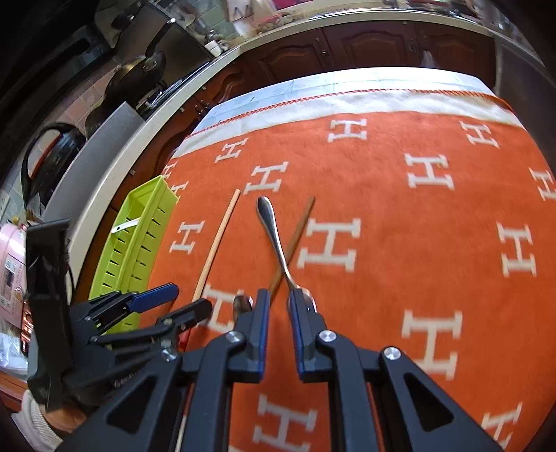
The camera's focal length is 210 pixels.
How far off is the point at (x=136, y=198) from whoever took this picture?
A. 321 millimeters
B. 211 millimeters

A.

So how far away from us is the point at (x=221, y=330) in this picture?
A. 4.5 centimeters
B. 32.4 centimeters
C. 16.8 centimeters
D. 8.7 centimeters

C.

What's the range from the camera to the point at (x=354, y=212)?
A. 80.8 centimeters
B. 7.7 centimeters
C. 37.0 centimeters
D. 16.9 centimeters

D.

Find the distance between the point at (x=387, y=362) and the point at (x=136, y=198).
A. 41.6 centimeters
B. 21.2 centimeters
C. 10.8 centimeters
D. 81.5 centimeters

A.

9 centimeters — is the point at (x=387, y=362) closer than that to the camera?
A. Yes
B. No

A.

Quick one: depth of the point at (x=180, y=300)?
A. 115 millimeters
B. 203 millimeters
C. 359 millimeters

B.

